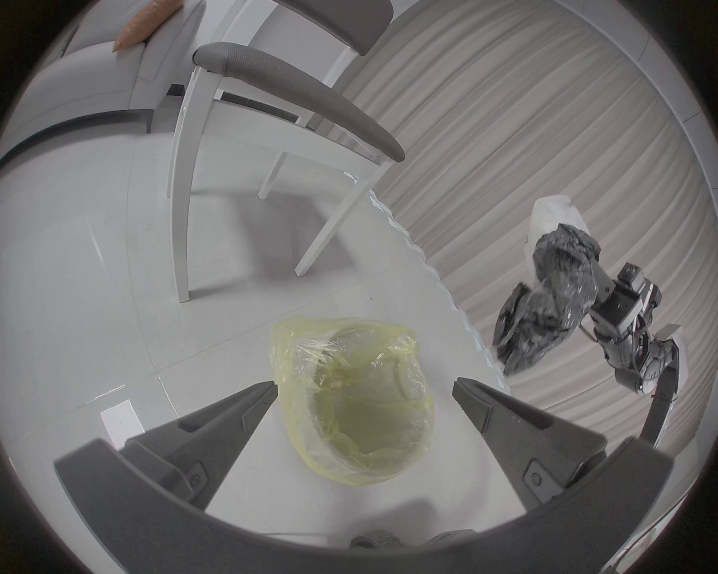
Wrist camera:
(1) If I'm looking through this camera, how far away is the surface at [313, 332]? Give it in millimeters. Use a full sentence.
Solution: Seen from the camera, the surface at [313, 332] lies at a depth of 242 mm.
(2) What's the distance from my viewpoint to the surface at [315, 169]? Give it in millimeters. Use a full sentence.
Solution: The distance between the lens and the surface at [315, 169] is 1157 mm.
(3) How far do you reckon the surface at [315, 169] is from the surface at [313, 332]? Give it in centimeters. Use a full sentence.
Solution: The actual distance between the surface at [315, 169] and the surface at [313, 332] is close to 127.7 cm.
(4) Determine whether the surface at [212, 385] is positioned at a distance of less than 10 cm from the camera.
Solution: No.
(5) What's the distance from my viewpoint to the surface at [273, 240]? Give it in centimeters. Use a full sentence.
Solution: The surface at [273, 240] lies at roughly 60.0 cm from the camera.
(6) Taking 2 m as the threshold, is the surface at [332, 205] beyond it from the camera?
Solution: No.
